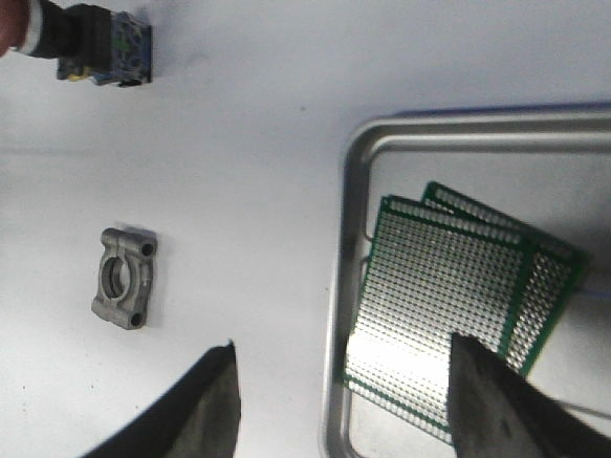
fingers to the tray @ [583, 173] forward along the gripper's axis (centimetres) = 6.3
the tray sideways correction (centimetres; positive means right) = +7.8
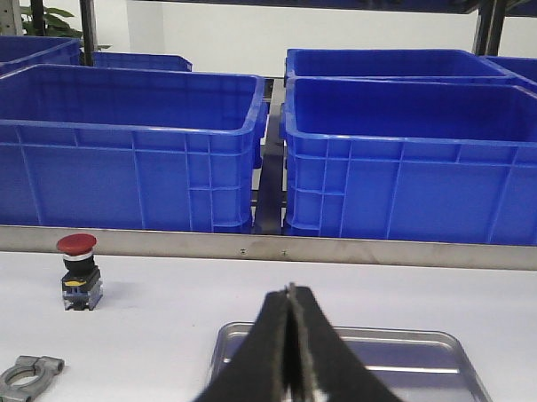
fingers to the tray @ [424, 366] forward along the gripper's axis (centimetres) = 22.7
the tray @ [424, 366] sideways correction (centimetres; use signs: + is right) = +13.0
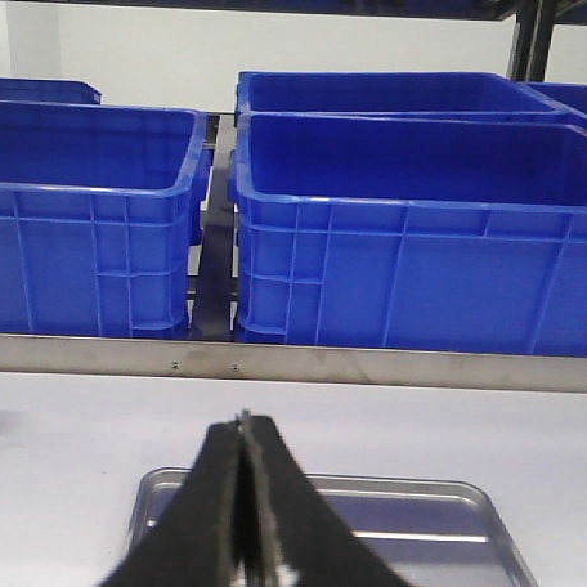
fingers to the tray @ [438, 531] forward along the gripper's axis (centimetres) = 22.8
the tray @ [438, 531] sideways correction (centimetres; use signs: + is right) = +13.0
